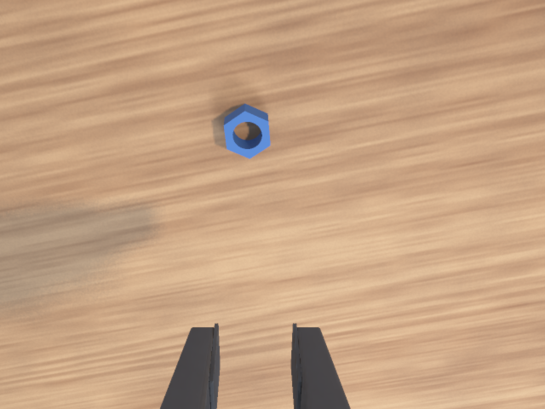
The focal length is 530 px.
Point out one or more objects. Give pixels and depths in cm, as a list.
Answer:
- nut [247,145]: 19.7 cm

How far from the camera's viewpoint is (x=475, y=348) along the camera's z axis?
260mm

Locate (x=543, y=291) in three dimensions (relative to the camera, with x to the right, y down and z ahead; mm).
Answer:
(123, 40, 243)

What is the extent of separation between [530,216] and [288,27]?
0.128 m

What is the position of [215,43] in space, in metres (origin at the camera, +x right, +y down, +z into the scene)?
(-0.020, -0.055, 0.184)

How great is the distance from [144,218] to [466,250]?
13.7 centimetres

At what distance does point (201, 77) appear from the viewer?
0.189m

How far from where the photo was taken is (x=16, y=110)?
0.192 metres

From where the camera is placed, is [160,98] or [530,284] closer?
[160,98]

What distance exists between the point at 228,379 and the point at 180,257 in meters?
0.076

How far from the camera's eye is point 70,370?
10.13 inches

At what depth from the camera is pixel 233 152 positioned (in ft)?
0.669

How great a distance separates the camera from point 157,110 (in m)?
0.194

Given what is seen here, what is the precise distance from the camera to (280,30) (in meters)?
0.182

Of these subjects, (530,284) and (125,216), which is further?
(530,284)

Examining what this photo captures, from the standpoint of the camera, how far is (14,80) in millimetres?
187

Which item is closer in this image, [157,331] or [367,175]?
[367,175]

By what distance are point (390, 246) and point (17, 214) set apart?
0.155m
